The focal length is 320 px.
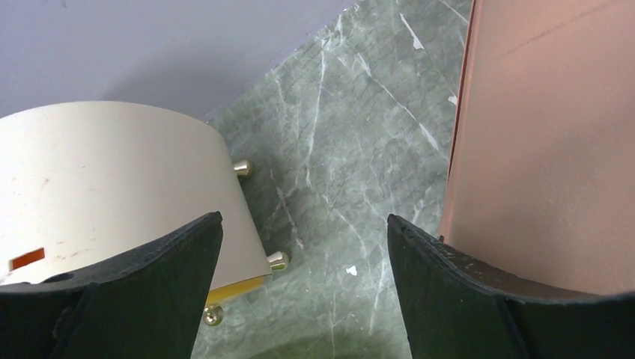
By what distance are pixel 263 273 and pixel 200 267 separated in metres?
0.182

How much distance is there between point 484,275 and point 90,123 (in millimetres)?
275

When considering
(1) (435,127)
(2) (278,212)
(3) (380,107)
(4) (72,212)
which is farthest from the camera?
(2) (278,212)

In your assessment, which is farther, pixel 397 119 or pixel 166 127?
pixel 397 119

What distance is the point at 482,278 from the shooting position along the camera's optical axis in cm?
7.6

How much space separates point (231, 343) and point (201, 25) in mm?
385

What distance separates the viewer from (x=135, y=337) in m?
0.078

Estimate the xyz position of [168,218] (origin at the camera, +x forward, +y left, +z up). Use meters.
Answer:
(0.236, 0.109, -0.027)

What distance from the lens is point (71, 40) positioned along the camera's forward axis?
276 mm

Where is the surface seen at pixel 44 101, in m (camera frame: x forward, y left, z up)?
(0.320, 0.273, 0.081)

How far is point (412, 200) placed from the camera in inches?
13.04

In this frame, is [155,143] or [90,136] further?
[155,143]

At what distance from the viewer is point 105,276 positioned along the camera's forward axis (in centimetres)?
7.5

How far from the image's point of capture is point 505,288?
69mm

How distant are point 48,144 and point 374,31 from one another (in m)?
0.320

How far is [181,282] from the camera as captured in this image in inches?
4.10

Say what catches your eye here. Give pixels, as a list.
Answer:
- pink shell (554, 134)

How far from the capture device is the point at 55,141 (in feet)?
0.745
